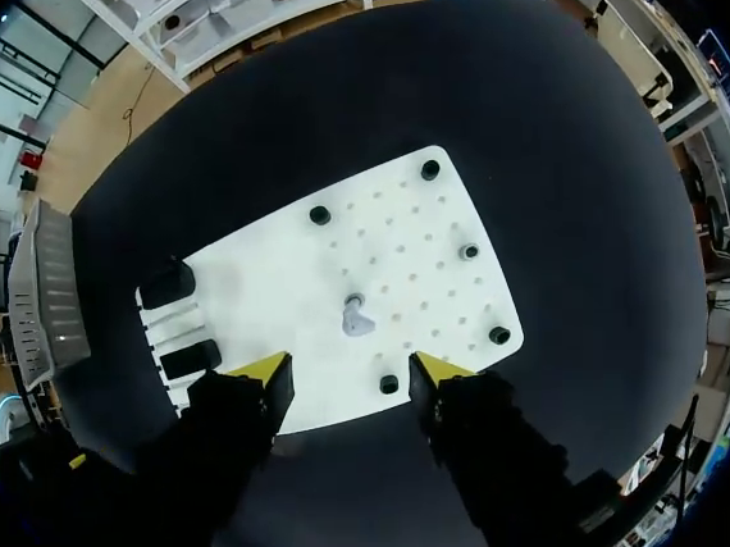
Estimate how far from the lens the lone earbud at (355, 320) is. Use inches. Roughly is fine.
Looks like 6 inches.
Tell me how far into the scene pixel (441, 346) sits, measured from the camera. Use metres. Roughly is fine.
0.17 metres from the camera.
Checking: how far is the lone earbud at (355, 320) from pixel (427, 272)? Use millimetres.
Roughly 59 millimetres in a straight line.
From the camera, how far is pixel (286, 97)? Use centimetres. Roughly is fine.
Somewhere near 19 centimetres.
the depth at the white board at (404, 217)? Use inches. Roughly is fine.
Close to 7 inches.
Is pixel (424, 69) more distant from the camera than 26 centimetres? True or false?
False
